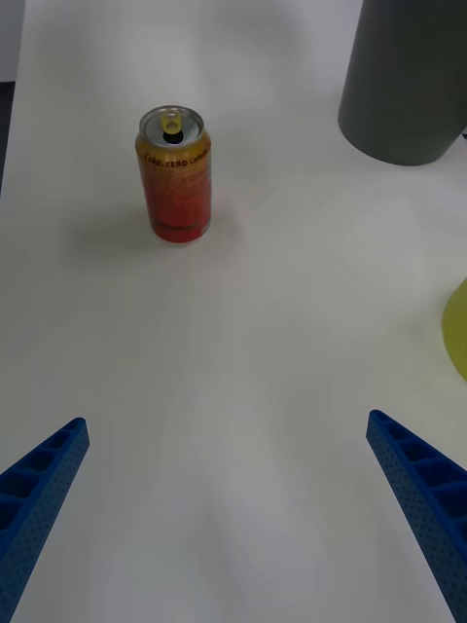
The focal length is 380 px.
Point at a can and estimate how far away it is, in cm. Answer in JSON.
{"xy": [174, 154], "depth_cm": 30.7}
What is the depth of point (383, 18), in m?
0.387
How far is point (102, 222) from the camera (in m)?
0.409
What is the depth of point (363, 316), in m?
0.382
